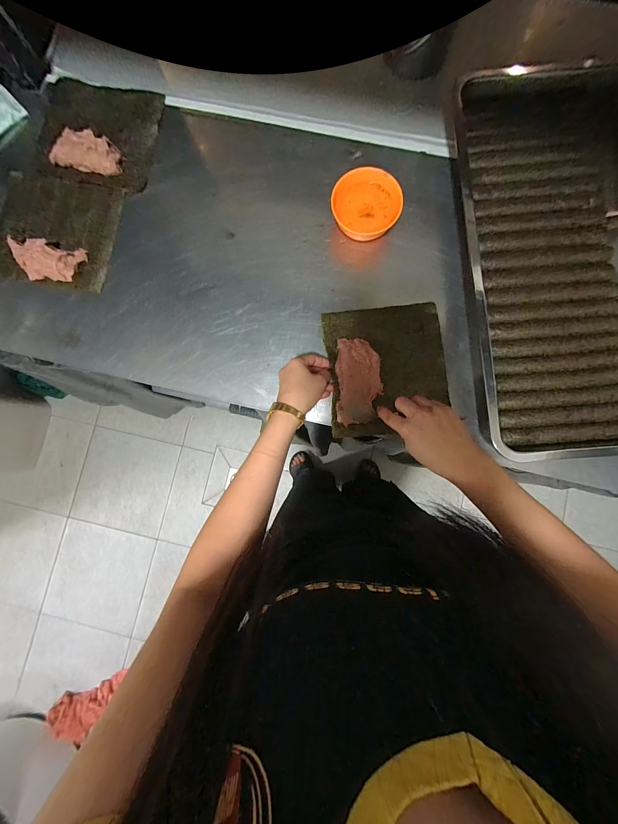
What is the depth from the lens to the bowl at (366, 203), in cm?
48.4
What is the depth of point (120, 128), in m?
0.499
